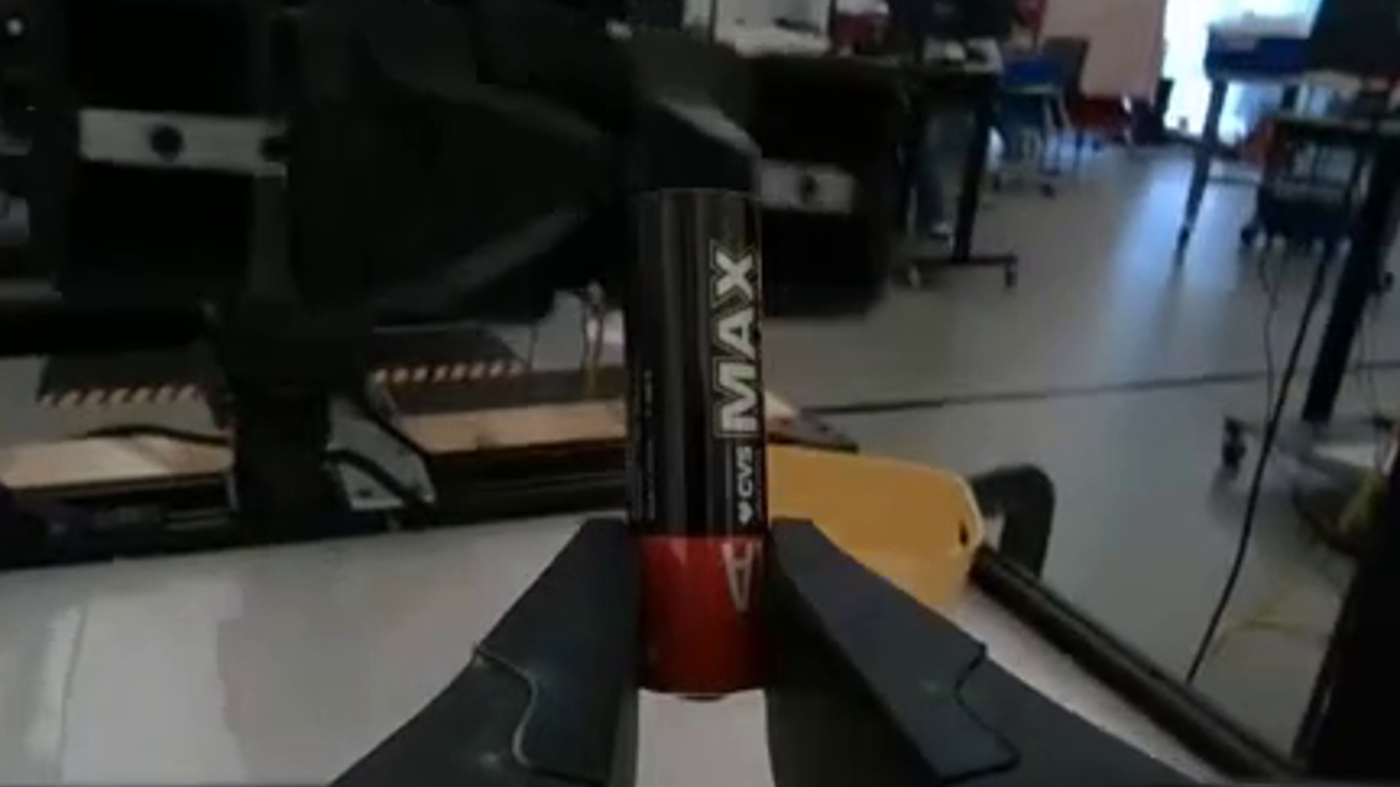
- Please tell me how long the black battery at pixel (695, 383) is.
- I make the black battery at pixel (695, 383) about 0.047 m.
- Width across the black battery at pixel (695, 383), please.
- About 0.013 m.
